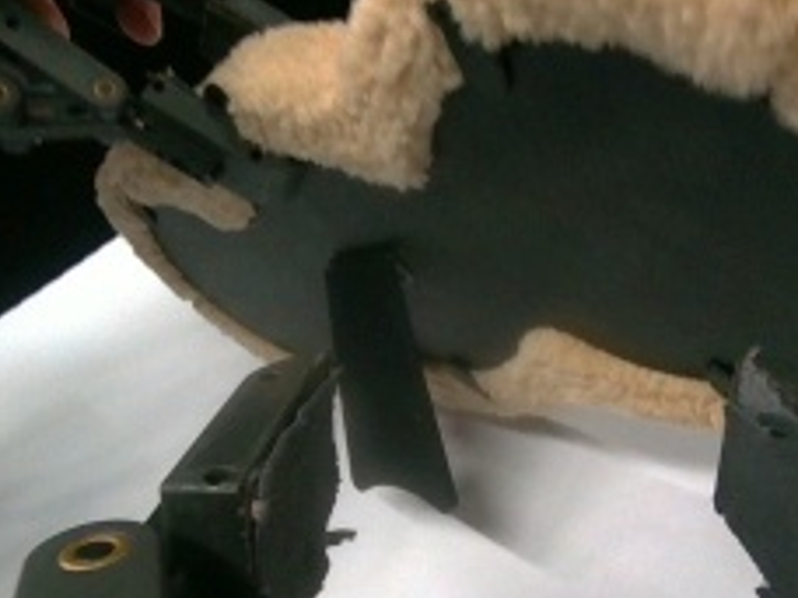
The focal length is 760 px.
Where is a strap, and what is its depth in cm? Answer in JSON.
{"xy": [390, 379], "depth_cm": 21.7}
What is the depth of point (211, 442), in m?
0.080
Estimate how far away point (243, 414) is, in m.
0.086
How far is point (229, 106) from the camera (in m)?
0.179
